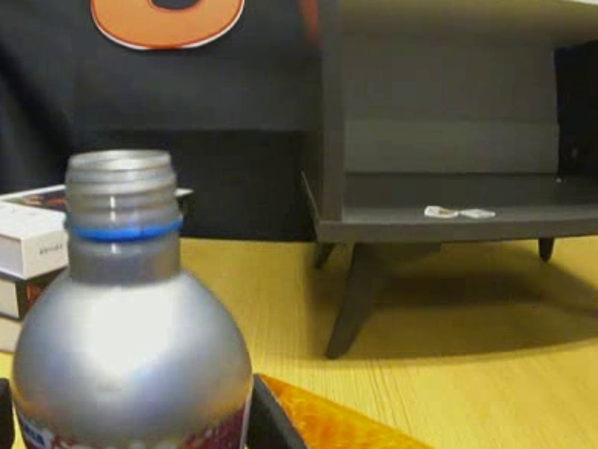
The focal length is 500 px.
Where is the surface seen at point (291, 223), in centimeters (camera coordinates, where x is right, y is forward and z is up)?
(-1.1, 74.5, 0.1)

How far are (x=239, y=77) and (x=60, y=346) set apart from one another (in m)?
0.656

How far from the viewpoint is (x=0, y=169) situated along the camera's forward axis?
27.67 inches

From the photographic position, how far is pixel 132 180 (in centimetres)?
9.8

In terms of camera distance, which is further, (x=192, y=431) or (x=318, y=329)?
(x=318, y=329)

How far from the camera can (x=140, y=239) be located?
0.101 metres

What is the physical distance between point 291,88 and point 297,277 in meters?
0.309

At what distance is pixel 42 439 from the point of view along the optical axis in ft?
0.309

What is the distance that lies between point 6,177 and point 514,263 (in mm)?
797

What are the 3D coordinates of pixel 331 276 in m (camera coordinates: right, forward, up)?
(0.041, 0.594, -0.070)

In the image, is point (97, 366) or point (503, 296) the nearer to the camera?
point (97, 366)

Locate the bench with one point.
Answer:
[546, 383]

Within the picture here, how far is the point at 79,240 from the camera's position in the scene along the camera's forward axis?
0.100 m

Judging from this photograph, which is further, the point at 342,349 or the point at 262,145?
the point at 262,145

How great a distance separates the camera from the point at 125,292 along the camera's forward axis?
10.2 cm

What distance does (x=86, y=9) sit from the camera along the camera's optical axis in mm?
668

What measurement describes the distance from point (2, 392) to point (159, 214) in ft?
0.258

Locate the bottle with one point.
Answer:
[131, 414]

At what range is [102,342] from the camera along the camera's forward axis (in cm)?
9.6
